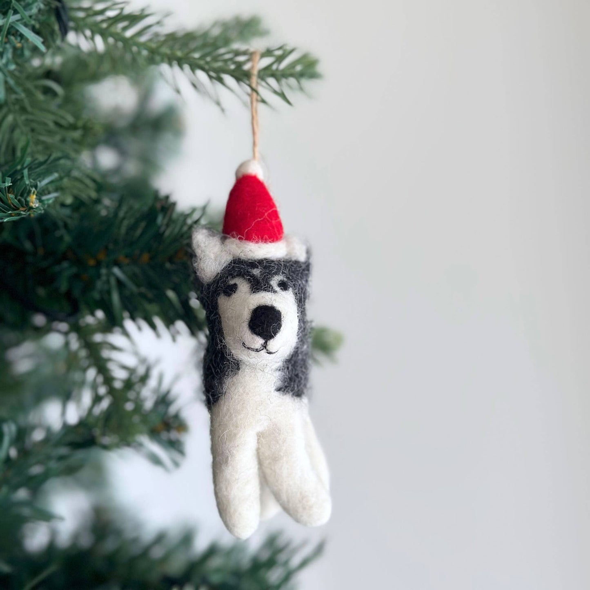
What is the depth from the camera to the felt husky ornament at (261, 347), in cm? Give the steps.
Edge pixels: (240, 164), (271, 516)
Physical size across the view ~ 16.4 cm
Apparent size = sqrt((271 - 240)**2 + (516 - 164)**2) = 353 px
Focal length ~ 610 px
Depth = focal length * physical size / apparent size = 610 * 16.4 / 353 = 28.3 cm
